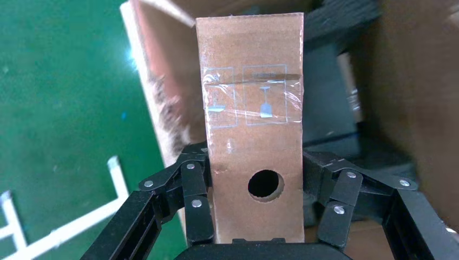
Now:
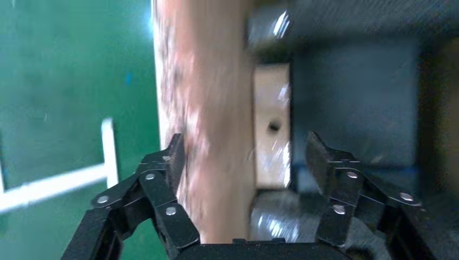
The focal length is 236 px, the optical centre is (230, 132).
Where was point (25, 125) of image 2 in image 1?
[51, 172]
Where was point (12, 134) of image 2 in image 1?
[41, 182]
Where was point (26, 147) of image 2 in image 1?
[56, 189]
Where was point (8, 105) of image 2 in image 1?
[34, 159]
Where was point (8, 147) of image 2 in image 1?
[41, 193]
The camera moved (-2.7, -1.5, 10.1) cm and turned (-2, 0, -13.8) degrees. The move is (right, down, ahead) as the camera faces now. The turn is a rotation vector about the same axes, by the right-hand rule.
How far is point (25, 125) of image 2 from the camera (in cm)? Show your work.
Same point in image 1: (51, 172)
Lens distortion: small
Corrected for the turn = (51, 172) rotated by (2, 0, 13.8) degrees = (48, 120)
Shift in x = 48 - 25 = 23 px
Pixels from centre = 48 - 230 = -182 px
Depth = (focal length * move right - pixels from centre * move ahead) / shift = (236 * (-2.7) - (-182) * 10.1) / 23 = (-637.2 - (-1838.2)) / 23 = 1201 / 23 = 52.2 cm
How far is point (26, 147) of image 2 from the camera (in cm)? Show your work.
Same point in image 1: (56, 189)
Lens distortion: small
Corrected for the turn = (56, 189) rotated by (2, 0, 13.8) degrees = (49, 138)
Shift in x = 49 - 26 = 23 px
Pixels from centre = 49 - 230 = -181 px
Depth = (focal length * move right - pixels from centre * move ahead) / shift = (236 * (-2.7) - (-181) * 10.1) / 23 = (-637.2 - (-1828.1)) / 23 = 1190.9 / 23 = 51.8 cm
